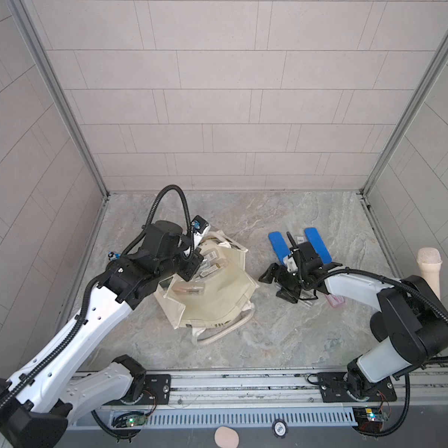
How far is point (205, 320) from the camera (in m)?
0.739
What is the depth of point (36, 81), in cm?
81.5
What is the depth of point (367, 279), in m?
0.562
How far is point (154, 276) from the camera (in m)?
0.504
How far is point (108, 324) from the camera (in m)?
0.449
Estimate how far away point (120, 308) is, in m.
0.441
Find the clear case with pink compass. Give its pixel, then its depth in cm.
(180, 288), 88.2 cm
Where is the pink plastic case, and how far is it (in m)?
(333, 300), 0.881 m
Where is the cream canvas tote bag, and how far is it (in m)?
(217, 302), 0.832 m
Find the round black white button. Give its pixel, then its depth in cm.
(278, 426), 68.2 cm
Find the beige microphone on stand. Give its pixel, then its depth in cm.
(429, 260), 64.0 cm
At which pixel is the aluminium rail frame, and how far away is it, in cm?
(286, 399), 72.5 cm
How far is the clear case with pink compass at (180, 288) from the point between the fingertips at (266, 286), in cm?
27.7
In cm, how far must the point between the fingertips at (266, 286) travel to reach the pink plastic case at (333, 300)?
21.9
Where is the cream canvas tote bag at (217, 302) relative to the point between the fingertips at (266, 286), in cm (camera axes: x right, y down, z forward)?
-15.8, 2.9, -6.9
